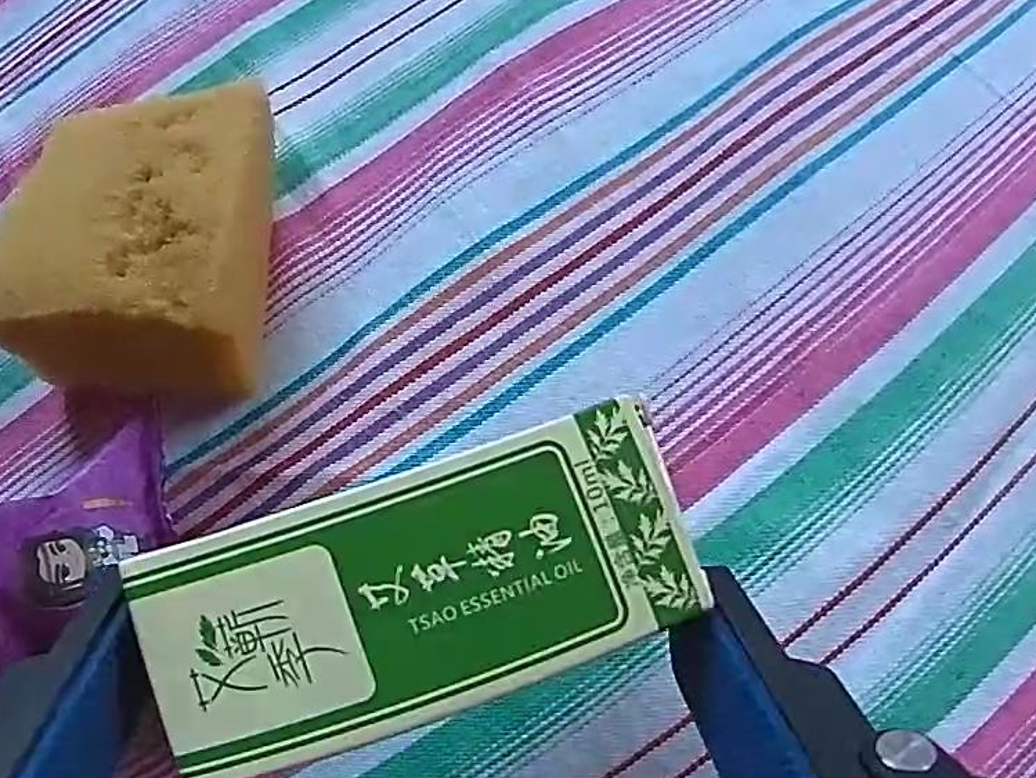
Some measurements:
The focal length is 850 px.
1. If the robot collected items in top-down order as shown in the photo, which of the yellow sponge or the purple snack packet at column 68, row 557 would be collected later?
The purple snack packet
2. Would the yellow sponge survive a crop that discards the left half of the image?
No
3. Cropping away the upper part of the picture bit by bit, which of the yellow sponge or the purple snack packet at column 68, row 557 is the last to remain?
The purple snack packet
